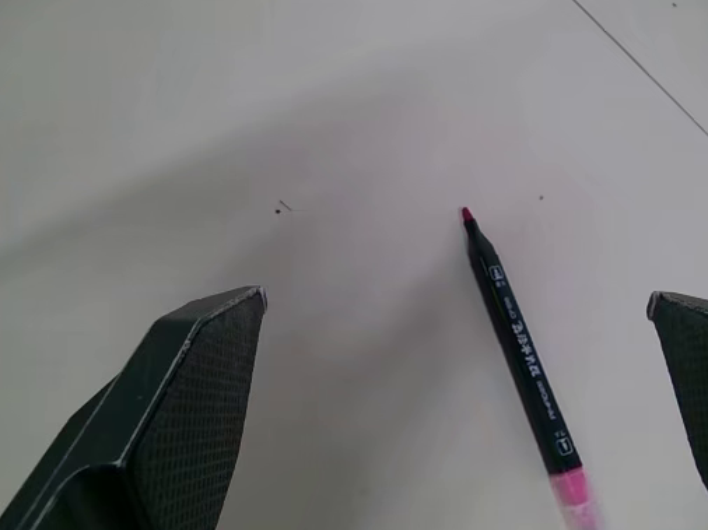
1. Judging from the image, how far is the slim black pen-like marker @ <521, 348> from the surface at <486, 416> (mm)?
Around 28mm.
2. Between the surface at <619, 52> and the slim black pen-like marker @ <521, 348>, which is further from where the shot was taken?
The surface at <619, 52>, it's more distant.
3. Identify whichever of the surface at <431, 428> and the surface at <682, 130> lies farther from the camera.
The surface at <682, 130> is deeper.
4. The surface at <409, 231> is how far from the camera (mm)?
The camera is 227mm from the surface at <409, 231>.
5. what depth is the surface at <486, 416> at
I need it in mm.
Somewhere near 201mm.
